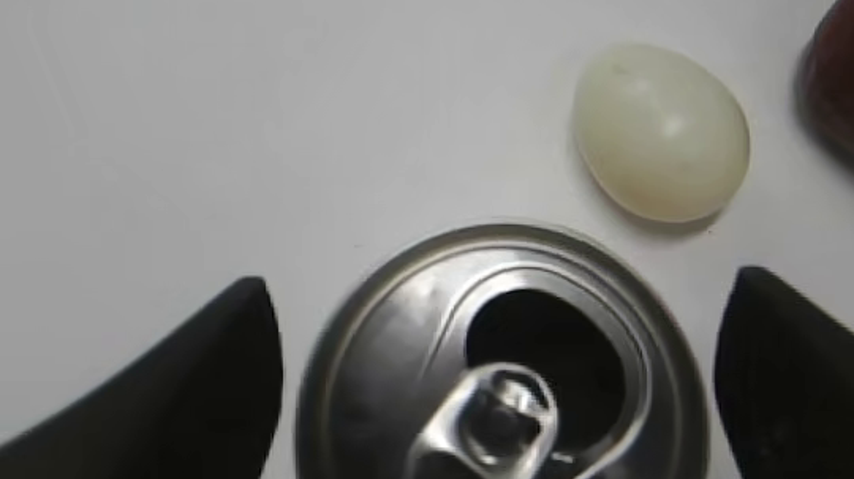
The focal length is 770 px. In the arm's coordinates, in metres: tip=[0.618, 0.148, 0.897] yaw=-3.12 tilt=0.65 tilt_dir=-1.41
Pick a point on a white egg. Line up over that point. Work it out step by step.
White egg: at (660, 132)
Spot straight below the gripper: (528, 342)
Offset right in the image ≈ 0.034 m
Offset up in the image ≈ 0.049 m
Image right, in the arm's axes = (cos(yaw), sin(yaw)) = (cos(-3.12), sin(-3.12)) = (-1.000, -0.022)
Image up, in the arm's axes = (-sin(yaw), cos(yaw)) = (0.022, -1.000)
Move = offset right × image right + offset up × image up = 0.034 × (-1.000, -0.022) + 0.049 × (0.022, -1.000) = (-0.033, -0.050) m
Goal = tip + move = (0.618, 0.148) + (-0.033, -0.050) = (0.585, 0.098) m
Distance to move = √((-0.033)² + (-0.050)²) = 0.060 m
Already lined up (within 0.02 m)? 0.060 ≥ 0.02, so no
